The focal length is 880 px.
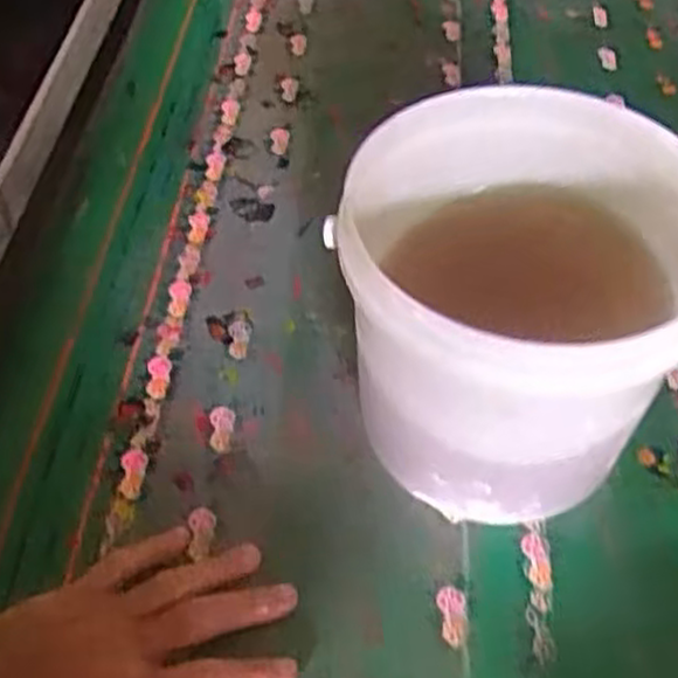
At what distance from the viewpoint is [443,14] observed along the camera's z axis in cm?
92.3

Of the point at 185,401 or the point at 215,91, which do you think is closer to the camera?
the point at 185,401

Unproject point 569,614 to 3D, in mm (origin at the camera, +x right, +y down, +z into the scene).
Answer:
(133, 159, 512)

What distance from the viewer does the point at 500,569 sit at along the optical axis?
0.528 m

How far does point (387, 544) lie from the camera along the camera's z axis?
53.6cm

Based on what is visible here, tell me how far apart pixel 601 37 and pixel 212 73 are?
0.402 metres

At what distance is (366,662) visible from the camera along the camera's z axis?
486 mm

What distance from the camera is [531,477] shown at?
0.499 m

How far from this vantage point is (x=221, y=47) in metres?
0.900

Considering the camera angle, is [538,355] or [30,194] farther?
[30,194]

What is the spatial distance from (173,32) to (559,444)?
677mm

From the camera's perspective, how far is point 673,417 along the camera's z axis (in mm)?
591

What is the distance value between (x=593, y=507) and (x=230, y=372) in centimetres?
26.0

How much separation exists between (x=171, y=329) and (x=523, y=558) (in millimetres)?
294

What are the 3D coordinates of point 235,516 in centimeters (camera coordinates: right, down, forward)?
(-6.4, 10.9, 54.4)

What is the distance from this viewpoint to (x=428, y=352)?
0.426 m

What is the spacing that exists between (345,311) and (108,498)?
0.216 m

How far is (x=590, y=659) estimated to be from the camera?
0.494 meters

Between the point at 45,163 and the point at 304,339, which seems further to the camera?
the point at 45,163

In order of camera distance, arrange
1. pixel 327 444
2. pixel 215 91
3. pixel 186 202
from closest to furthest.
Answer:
pixel 327 444, pixel 186 202, pixel 215 91

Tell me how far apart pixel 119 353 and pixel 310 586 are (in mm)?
227

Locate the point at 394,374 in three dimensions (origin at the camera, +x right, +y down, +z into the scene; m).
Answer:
(0.029, 0.019, 0.463)

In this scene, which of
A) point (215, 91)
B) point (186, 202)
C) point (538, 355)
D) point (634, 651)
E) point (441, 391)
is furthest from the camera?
point (215, 91)
